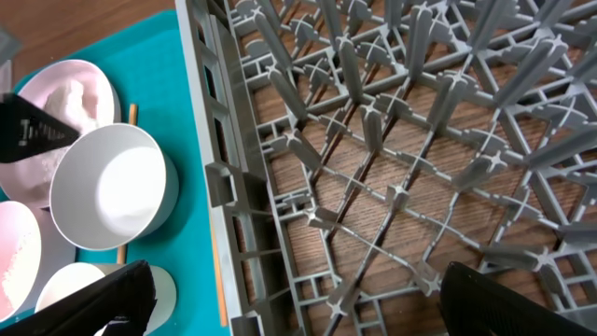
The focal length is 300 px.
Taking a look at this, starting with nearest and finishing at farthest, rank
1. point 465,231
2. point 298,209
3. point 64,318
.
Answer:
1. point 64,318
2. point 465,231
3. point 298,209

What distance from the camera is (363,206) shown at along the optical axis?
0.864 ft

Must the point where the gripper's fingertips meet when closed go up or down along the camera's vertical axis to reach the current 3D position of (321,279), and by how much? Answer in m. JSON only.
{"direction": "down", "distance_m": 0.061}

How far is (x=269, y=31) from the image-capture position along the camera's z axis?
240mm

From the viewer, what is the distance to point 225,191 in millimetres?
212

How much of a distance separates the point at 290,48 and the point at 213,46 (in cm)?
8.3

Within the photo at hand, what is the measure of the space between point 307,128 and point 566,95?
0.204 m

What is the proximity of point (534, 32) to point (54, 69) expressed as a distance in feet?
1.715

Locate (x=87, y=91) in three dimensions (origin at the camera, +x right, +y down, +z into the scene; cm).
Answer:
(-26.5, -9.6, 38.1)

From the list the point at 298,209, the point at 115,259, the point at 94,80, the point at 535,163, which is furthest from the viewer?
the point at 94,80

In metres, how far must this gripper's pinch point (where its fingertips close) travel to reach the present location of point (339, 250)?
0.175

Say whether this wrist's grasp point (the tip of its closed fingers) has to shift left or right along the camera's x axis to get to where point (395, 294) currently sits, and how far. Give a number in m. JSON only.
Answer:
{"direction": "right", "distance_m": 0.076}

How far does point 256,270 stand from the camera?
0.214 m

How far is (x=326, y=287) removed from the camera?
0.832 feet

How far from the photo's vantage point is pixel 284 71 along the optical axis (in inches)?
11.63

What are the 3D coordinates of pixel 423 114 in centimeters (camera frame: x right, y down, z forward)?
(11.2, -4.6, 26.6)

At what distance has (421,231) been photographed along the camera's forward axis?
0.246 metres

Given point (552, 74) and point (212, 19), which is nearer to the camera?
point (552, 74)

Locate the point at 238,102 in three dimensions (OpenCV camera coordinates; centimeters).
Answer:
(-5.1, -5.7, 27.0)

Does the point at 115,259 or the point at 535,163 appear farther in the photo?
the point at 115,259

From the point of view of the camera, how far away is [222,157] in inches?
9.76

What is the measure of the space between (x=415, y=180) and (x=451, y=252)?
2.46 inches

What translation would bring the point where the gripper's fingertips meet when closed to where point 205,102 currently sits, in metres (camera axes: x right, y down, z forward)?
(-0.064, -0.081, 0.120)

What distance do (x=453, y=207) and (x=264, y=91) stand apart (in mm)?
208

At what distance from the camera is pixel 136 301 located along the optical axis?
0.281ft

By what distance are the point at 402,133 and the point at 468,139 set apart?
52 mm

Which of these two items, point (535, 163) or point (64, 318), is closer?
point (64, 318)
